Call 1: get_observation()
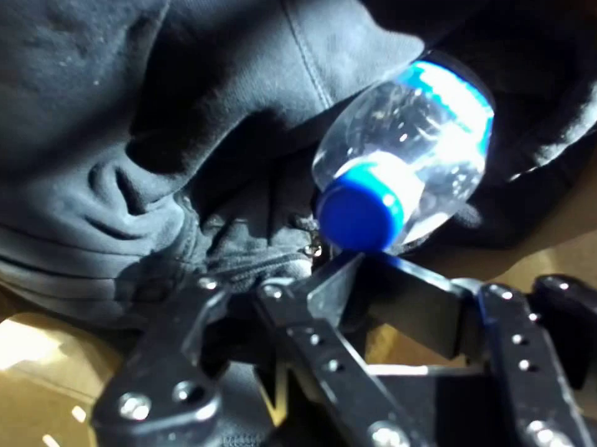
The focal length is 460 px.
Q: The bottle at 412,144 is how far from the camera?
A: 169 millimeters
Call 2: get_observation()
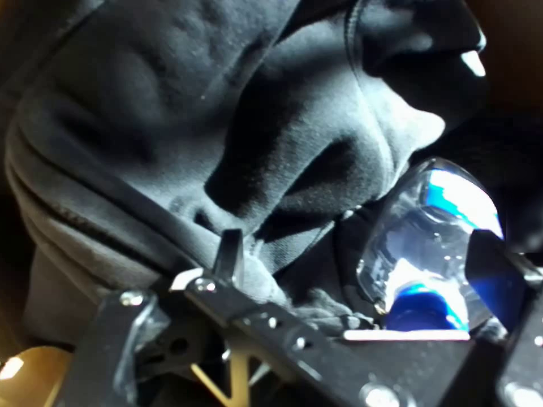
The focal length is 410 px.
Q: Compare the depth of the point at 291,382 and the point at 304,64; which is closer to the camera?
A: the point at 291,382
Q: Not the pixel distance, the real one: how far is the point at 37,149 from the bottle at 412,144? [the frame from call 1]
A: 145 millimeters
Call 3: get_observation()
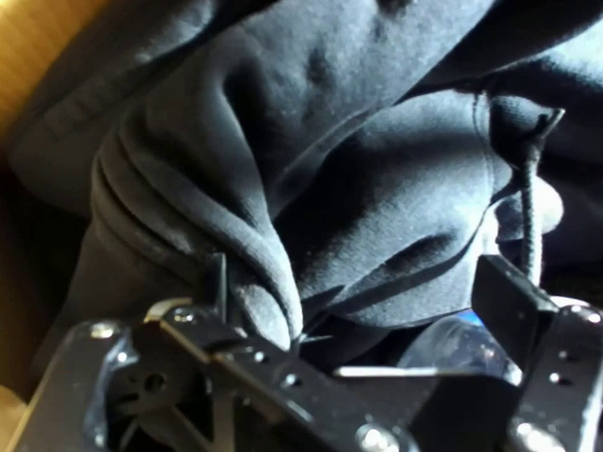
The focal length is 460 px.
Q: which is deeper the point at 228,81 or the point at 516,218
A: the point at 516,218
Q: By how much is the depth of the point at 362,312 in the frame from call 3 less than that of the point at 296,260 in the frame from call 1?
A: 74 millimeters
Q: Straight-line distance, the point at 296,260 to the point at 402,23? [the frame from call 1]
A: 136 millimeters
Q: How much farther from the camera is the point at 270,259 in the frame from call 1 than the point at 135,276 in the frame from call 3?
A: 113 millimeters
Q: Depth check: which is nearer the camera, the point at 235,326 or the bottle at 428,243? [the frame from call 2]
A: the point at 235,326
